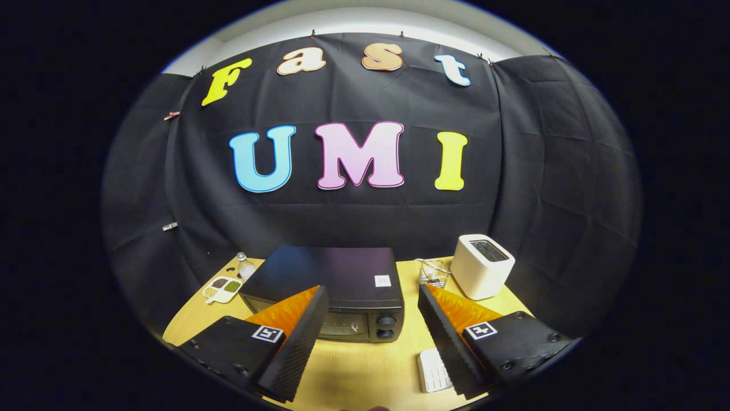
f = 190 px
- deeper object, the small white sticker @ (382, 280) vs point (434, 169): point (434, 169)
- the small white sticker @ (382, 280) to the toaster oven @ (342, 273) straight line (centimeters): 8.3
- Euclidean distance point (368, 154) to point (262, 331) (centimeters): 78.2
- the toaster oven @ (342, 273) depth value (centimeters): 35.6
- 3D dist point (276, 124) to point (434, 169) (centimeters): 75.9
